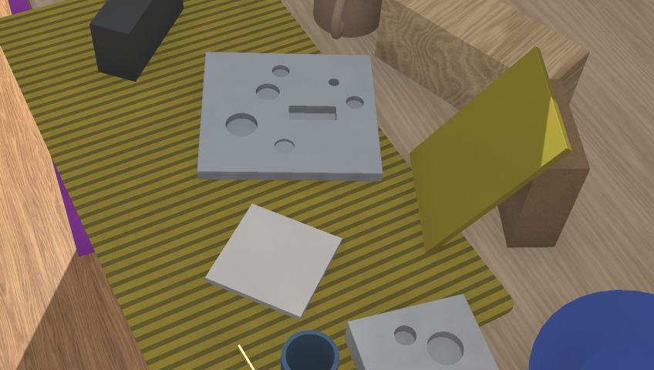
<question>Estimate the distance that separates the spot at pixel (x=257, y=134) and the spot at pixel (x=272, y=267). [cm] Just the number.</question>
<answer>15</answer>
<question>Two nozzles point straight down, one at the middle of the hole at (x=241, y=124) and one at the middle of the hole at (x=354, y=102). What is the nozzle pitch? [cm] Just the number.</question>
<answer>11</answer>
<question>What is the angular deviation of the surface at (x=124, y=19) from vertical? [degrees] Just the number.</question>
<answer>90</answer>
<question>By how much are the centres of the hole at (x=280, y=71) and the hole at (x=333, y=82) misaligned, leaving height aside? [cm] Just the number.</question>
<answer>5</answer>
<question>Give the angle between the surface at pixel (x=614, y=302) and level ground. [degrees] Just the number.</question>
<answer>30</answer>
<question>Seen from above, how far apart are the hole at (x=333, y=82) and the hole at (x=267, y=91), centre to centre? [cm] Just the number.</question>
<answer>7</answer>
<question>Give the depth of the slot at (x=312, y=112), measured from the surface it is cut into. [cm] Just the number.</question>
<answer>1</answer>
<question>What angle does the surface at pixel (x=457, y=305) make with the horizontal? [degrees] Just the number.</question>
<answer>0</answer>
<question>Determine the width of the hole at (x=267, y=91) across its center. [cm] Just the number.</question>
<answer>2</answer>
